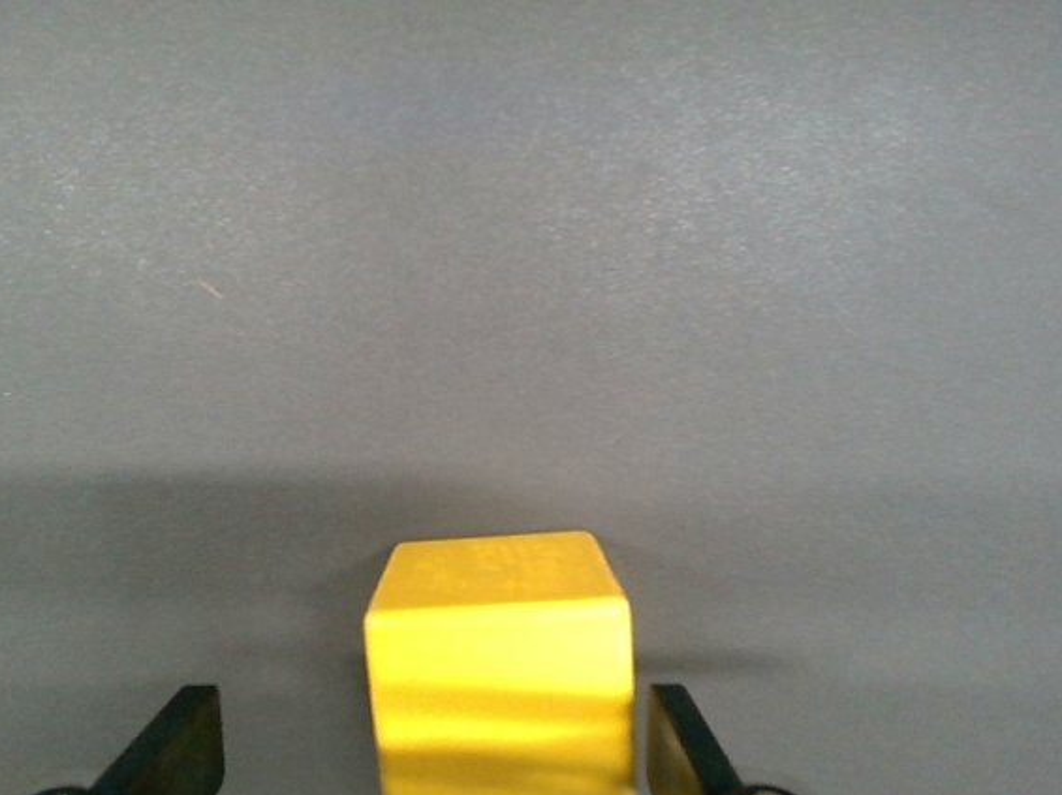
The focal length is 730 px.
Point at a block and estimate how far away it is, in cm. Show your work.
Pixel: (502, 634)
Endpoints: (370, 698), (631, 682)
Size in pixels = √((631 - 370)² + (698 - 682)²) = 261 px
Physical size ≈ 4.8 cm
Distance from the camera = focal length × physical size / size in pixels = 730 × 4.8 / 261 = 13.4 cm
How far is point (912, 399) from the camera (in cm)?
17.7
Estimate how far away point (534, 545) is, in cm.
17.0
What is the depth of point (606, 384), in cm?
17.6
